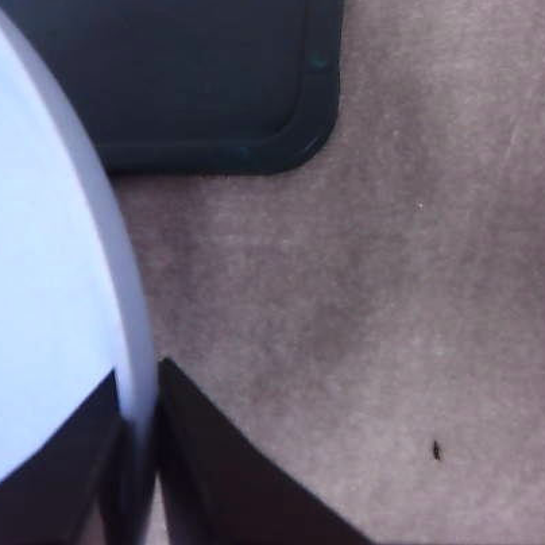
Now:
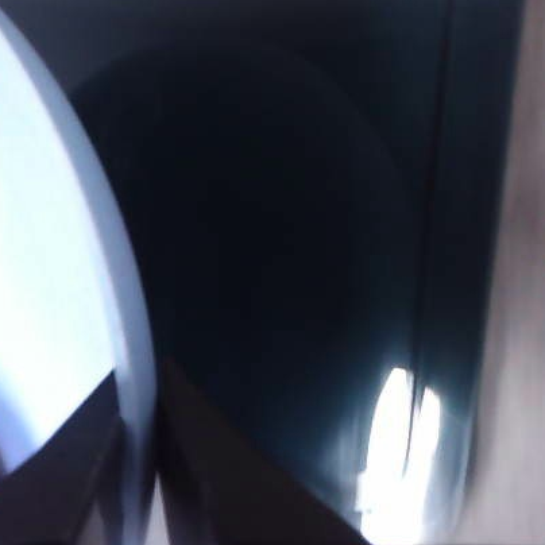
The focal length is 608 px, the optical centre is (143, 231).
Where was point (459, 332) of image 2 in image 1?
[331, 25]
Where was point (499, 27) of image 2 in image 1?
out of view
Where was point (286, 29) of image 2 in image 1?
out of view
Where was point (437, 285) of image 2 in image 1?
[319, 4]
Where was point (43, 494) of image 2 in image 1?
on the gripper
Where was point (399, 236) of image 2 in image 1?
out of view
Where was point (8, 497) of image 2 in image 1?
on the gripper
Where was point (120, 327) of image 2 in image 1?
moved
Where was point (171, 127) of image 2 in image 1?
out of view
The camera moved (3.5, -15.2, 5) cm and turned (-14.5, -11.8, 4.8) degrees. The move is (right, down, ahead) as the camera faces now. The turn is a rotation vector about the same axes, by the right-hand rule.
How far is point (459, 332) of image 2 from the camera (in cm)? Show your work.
Match in image 1: (331, 25)
Lens distortion: small
Without the rotation = (331, 25) rotated by (14.5, 11.8, -4.8) degrees = (490, -226)
Parallax in y = -226 − 332 = -558 px
Pixels from centre = -226 − 231 = -457 px
Depth = (focal length × move down − pixels from centre × move ahead) / parallax = (608 × (-15.2) − (-457) × 5) / (-558) = (-9241.6 − (-2285)) / (-558) = -6956.6 / (-558) = 12.5 cm
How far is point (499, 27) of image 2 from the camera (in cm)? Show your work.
Match in image 1: out of view, so can't triangulate
Depth by eye ≈ 11.7 cm
